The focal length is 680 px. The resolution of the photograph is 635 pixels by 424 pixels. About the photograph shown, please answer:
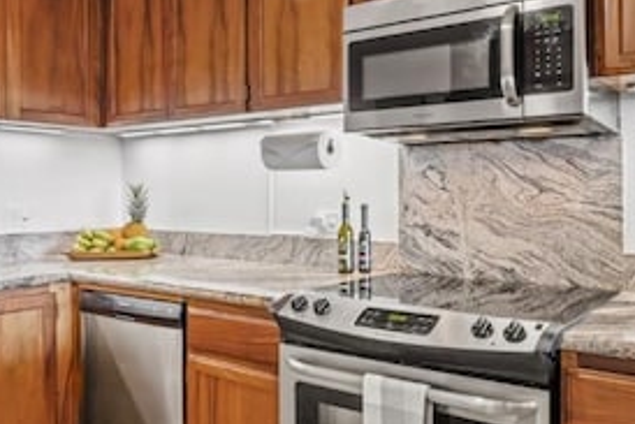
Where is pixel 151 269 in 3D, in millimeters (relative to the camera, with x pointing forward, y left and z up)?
(2752, 644, -232)

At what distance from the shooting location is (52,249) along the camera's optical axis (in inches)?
132

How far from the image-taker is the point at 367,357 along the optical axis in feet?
5.74

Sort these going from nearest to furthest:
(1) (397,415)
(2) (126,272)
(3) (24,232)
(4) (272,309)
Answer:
(1) (397,415) → (4) (272,309) → (2) (126,272) → (3) (24,232)

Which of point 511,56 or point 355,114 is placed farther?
point 355,114

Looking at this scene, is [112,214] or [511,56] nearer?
[511,56]

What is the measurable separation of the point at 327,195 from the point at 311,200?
0.29 ft

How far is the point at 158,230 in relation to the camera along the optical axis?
3.48 meters

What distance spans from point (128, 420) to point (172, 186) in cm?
127

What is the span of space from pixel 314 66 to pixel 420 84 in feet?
1.80

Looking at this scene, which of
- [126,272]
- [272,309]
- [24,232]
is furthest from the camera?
[24,232]

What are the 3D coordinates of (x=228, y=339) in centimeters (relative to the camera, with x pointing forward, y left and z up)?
(218, 27, -41)

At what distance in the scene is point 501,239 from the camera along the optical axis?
2254 millimetres

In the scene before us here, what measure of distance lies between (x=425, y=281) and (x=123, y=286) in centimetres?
110

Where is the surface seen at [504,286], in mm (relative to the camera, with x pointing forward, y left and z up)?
(2135, -605, -240)

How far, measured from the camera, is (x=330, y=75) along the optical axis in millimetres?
2368

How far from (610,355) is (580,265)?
0.74 meters

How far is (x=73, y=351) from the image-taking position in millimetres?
2730

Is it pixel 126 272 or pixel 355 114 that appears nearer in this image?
pixel 355 114

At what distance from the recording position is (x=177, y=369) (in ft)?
7.65

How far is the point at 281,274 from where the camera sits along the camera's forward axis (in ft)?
8.38

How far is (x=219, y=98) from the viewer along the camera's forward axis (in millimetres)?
2728

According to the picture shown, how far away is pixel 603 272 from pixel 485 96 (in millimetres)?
694
